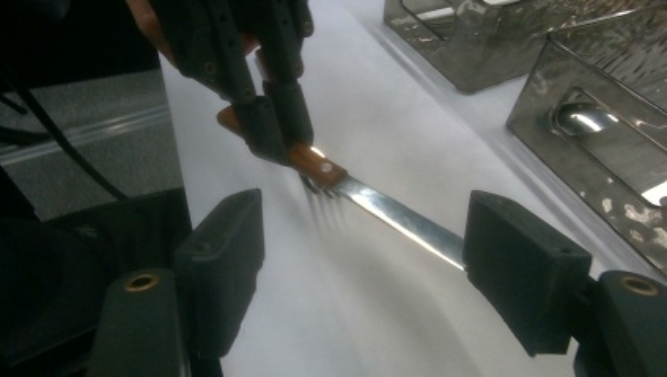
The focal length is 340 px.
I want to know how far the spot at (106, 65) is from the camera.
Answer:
1.256 m.
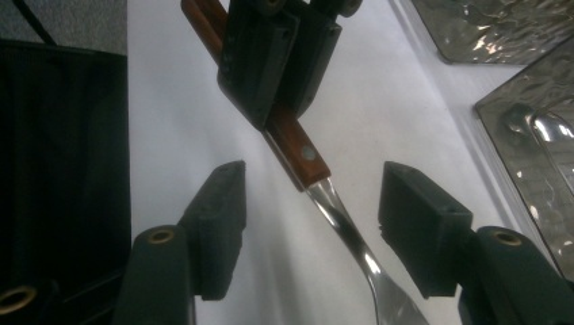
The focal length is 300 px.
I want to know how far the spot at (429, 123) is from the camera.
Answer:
0.214 m.
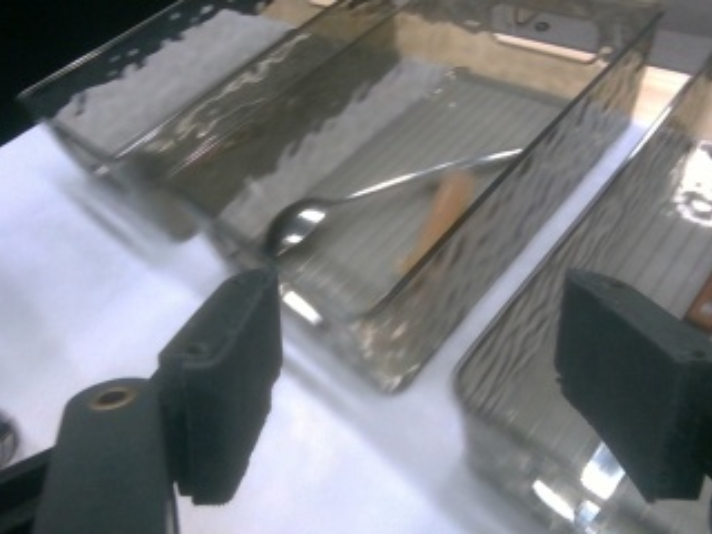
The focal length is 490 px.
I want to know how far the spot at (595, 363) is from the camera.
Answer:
0.086 m.
